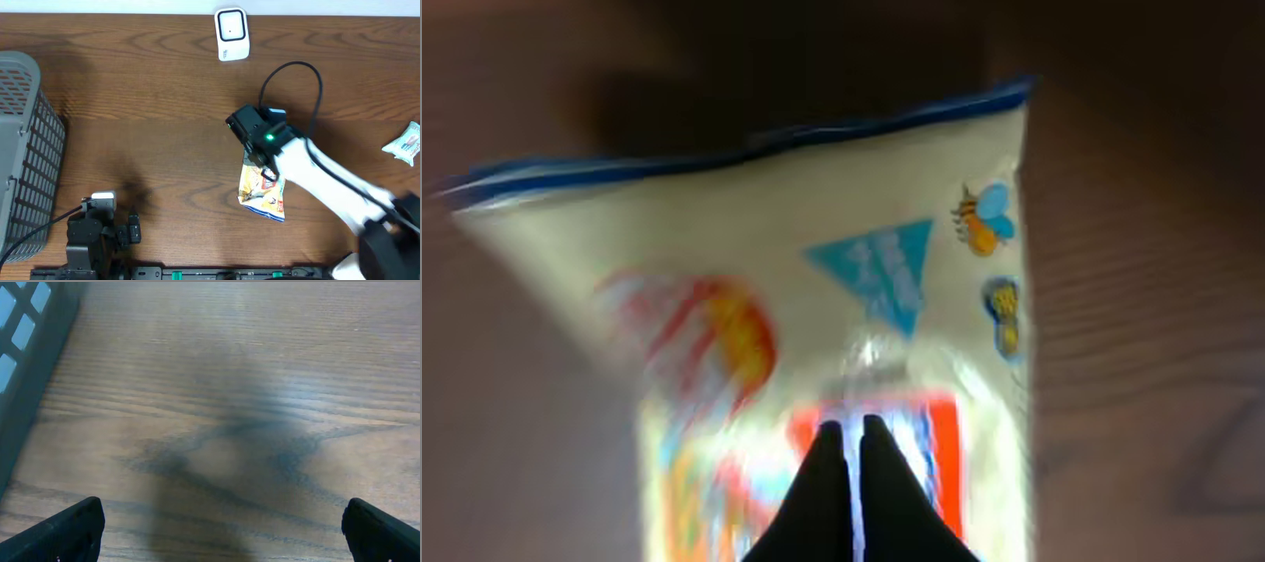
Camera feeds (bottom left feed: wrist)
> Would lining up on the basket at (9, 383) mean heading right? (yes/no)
No.
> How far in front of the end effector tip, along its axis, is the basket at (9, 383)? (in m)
Estimated 0.102 m.
